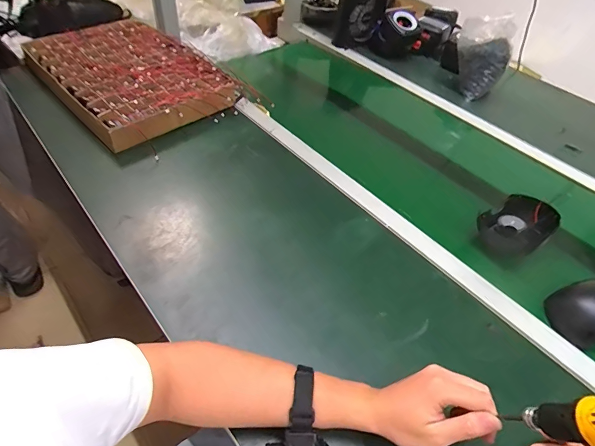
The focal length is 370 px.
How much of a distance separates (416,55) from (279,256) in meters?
0.887

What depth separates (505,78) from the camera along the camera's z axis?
1.173 m

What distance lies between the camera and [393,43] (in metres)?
1.147

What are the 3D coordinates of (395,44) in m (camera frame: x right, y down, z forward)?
(0.300, -0.547, 1.141)

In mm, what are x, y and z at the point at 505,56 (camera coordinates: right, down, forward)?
(538, -431, 966)

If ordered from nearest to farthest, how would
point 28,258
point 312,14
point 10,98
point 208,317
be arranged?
point 208,317, point 10,98, point 312,14, point 28,258

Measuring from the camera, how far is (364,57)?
1.137 m

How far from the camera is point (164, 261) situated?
589mm

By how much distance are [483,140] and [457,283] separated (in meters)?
0.817

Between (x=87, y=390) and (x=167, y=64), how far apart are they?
80.0 cm

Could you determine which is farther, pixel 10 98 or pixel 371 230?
pixel 10 98

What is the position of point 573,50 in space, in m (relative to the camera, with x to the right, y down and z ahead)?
(1.111, -0.695, 1.502)

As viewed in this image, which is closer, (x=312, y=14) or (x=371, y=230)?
(x=371, y=230)

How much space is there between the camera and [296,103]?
126.9cm

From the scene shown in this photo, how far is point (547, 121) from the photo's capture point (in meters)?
0.981

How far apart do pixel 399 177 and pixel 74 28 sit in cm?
120.6

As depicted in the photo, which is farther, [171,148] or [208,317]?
[171,148]

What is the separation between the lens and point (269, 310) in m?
0.543

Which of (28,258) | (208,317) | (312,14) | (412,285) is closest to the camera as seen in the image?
(208,317)

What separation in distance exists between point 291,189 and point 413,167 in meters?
0.885

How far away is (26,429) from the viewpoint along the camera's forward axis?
10.15 inches

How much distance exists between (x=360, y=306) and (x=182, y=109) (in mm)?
572

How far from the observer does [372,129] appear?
1.411 m
